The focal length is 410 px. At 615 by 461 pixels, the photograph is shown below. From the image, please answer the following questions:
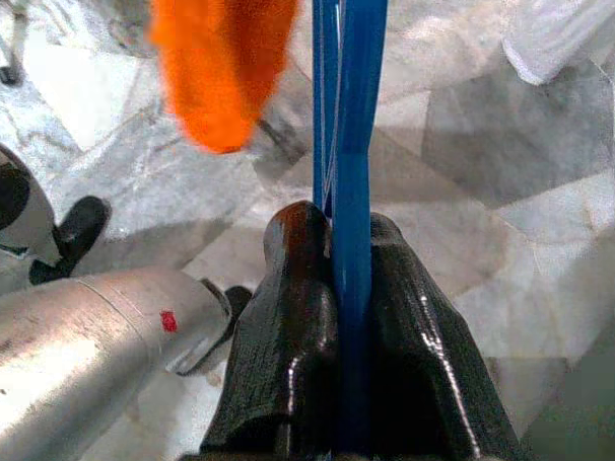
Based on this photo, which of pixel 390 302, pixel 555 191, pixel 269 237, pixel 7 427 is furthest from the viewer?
pixel 555 191

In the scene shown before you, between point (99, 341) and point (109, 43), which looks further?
point (109, 43)

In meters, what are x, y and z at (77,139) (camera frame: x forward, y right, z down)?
(0.792, -0.448, -0.178)

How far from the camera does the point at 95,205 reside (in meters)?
0.747

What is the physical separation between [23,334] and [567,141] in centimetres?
105.2

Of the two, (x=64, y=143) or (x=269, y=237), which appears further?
(x=64, y=143)

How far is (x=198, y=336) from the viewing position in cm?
33.8

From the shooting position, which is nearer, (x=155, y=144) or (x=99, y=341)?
(x=99, y=341)

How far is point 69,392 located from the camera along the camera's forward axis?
0.189 m

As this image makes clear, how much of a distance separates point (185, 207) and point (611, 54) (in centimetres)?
105.1

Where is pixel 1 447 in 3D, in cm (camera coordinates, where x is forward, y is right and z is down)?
(16.1, -11.8, 8.4)

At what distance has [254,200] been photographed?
80.0 centimetres

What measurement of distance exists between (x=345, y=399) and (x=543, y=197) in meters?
0.971

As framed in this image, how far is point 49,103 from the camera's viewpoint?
0.801 m

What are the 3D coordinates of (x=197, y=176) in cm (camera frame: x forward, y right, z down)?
(79.8, -21.4, -10.5)

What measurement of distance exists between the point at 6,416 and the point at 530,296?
89.2 cm

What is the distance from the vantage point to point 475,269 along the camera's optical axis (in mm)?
838

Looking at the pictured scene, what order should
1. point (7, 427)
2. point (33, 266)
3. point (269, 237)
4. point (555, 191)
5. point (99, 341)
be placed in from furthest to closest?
point (555, 191), point (33, 266), point (99, 341), point (7, 427), point (269, 237)

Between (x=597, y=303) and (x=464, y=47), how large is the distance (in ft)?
2.066

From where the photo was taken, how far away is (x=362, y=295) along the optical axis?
2.56 inches

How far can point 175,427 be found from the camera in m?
0.715

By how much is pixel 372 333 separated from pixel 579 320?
969 mm

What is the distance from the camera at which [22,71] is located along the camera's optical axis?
31.80 inches
